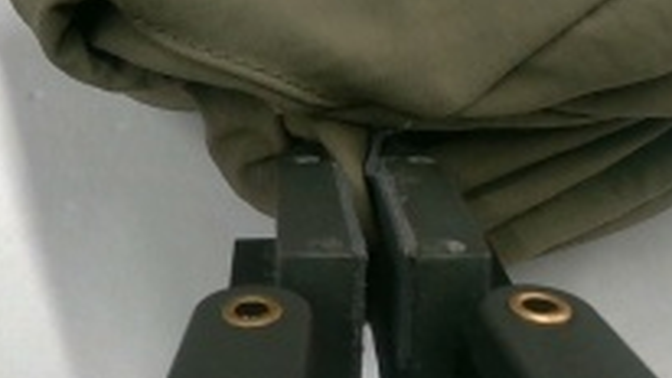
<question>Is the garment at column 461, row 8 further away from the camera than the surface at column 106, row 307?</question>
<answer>no</answer>
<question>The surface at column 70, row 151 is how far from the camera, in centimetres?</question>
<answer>17.6 cm</answer>
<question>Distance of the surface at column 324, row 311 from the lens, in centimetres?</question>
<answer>8.0 cm</answer>
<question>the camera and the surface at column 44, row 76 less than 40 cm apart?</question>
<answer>yes</answer>
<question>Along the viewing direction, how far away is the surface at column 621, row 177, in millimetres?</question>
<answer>132 mm</answer>
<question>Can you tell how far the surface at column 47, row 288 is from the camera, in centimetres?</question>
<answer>15.5 cm</answer>
